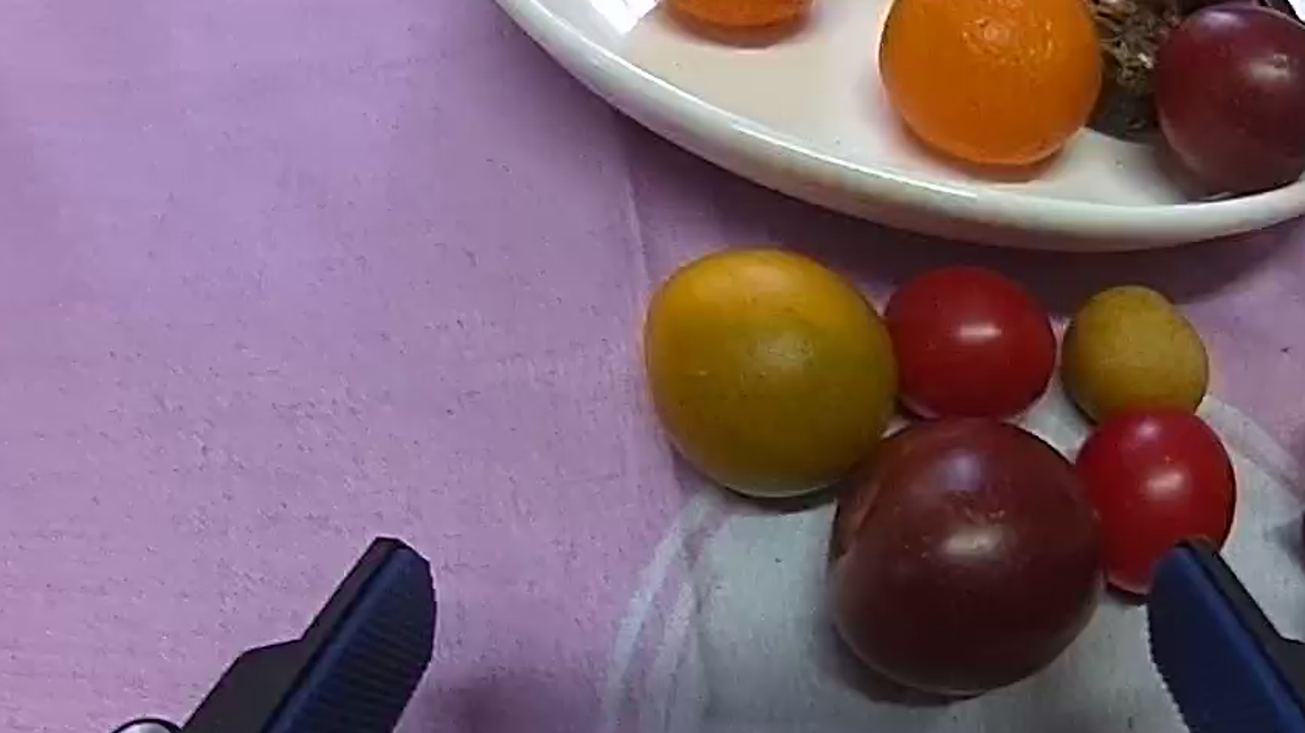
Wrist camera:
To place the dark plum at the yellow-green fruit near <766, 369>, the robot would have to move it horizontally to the left in the image.
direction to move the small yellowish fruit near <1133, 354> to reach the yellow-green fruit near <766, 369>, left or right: left
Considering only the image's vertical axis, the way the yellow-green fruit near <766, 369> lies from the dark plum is up.
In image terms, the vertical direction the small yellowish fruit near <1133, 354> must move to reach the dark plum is down.
